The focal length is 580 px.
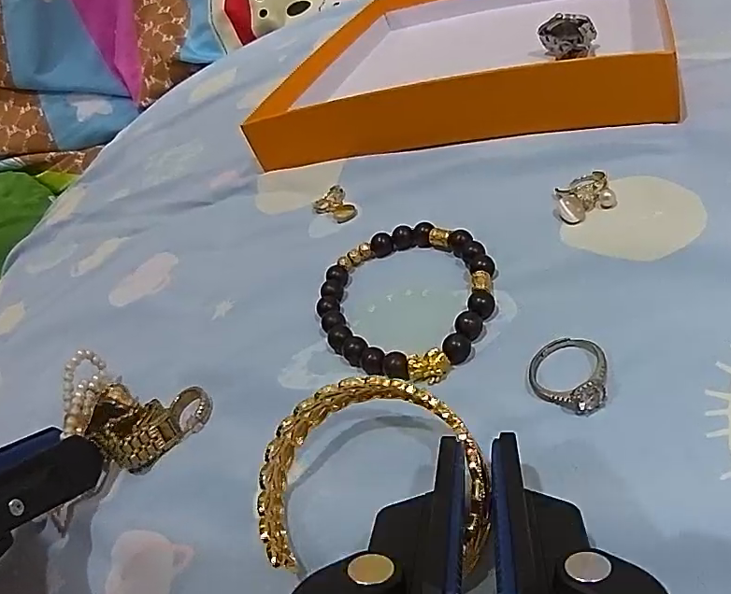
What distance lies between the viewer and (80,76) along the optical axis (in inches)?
26.13

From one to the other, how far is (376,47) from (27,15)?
20.36 inches

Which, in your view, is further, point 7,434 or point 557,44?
point 557,44

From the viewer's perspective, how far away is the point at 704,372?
0.123 m

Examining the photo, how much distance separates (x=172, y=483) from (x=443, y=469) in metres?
0.106

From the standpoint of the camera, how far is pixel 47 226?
43.9 cm

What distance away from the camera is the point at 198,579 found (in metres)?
0.144

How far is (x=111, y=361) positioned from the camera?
0.791 ft

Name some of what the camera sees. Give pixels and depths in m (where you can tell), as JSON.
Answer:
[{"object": "orange box", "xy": [476, 116], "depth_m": 0.234}, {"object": "gold bangle", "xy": [277, 472]}]

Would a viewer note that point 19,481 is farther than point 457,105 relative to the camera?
No

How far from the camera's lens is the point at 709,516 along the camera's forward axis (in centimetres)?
10.0

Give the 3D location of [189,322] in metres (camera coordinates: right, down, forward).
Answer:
(-0.074, 0.010, 0.235)

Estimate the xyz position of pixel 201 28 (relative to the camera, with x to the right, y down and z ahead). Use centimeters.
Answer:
(-20.6, -31.3, 61.7)

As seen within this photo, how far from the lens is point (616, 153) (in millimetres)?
199

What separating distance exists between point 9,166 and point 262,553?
28.56 inches

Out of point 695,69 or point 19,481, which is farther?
point 695,69

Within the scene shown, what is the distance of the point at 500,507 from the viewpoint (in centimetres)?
9.2

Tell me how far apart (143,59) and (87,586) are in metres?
0.677
